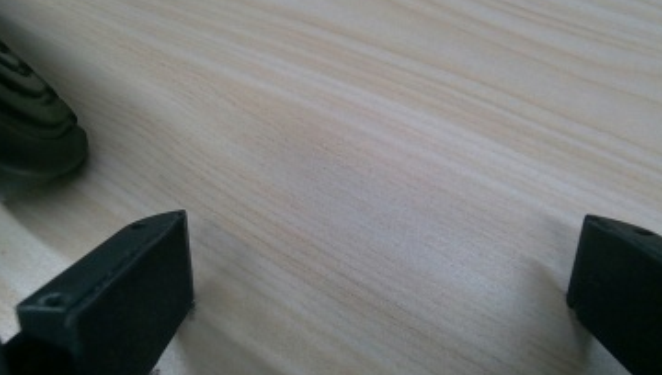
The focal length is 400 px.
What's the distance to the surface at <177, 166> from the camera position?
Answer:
About 12.0 cm from the camera.
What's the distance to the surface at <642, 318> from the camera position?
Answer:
About 6.7 cm from the camera.
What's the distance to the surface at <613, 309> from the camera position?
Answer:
About 7.3 cm from the camera.
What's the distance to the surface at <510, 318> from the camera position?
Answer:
About 9.8 cm from the camera.
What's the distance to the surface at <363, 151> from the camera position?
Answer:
About 12.1 cm from the camera.
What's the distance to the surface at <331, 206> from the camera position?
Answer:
About 11.3 cm from the camera.
